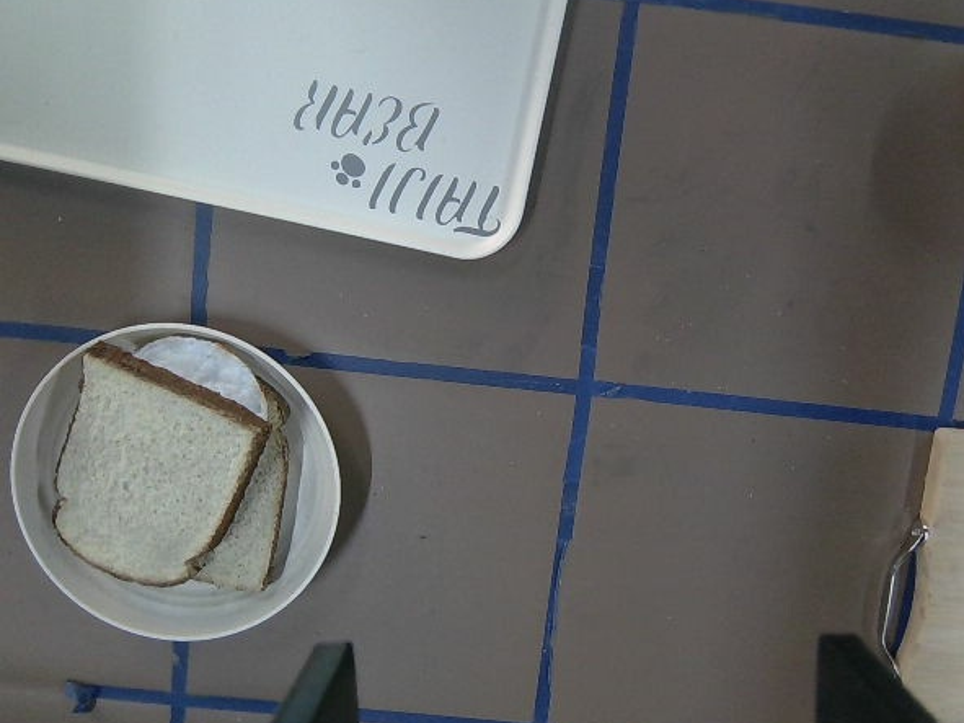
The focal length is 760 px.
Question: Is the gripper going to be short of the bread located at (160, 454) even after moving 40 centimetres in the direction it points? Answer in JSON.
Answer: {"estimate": false}

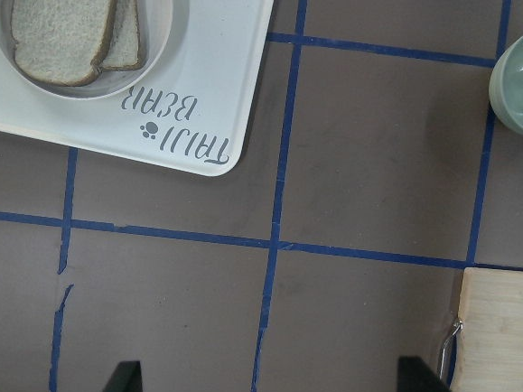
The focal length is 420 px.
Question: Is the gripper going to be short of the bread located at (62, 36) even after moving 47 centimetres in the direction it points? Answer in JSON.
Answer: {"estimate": false}

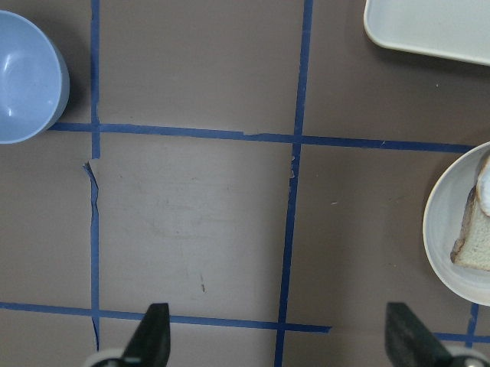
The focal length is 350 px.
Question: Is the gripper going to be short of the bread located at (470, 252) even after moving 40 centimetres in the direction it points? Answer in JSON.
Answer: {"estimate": false}

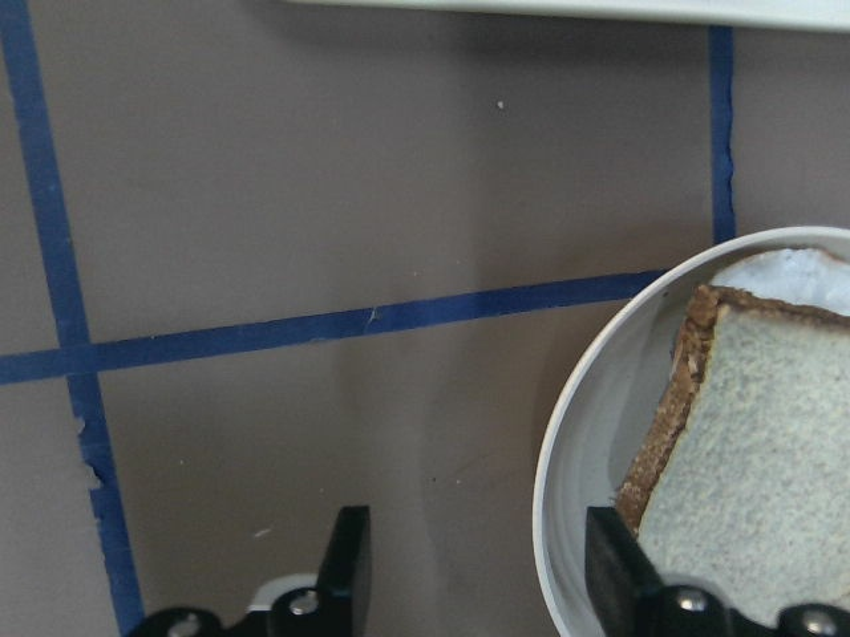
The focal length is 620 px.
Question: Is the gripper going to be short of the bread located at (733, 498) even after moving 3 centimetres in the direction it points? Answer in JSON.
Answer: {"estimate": true}

